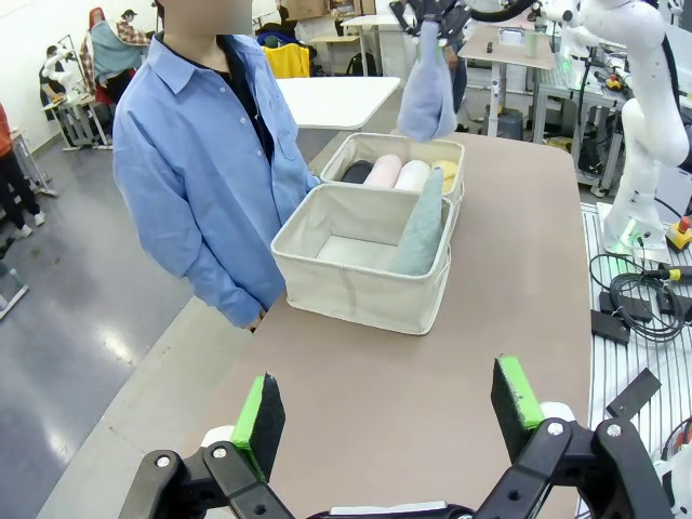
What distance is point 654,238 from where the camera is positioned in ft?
2.872

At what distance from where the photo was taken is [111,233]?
264.9 cm

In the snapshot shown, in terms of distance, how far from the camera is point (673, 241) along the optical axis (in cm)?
88.1

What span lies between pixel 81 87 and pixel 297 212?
4577 millimetres

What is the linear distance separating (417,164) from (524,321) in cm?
44.9

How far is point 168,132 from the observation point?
54.3 cm

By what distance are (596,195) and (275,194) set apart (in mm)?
2561

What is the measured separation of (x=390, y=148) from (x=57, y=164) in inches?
196.57

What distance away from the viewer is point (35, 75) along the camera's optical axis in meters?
3.472

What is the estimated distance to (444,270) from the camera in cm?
69.3

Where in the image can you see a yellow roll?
(446,171)

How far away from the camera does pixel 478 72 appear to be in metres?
3.799

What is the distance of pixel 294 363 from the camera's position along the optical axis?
646mm

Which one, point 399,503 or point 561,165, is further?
point 561,165

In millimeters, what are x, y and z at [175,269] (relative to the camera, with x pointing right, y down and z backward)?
(-309, 11, -674)

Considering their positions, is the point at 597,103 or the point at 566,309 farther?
the point at 597,103

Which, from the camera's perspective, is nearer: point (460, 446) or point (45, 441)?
point (460, 446)

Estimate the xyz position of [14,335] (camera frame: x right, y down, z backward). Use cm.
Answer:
(-227.2, 49.7, -197.6)
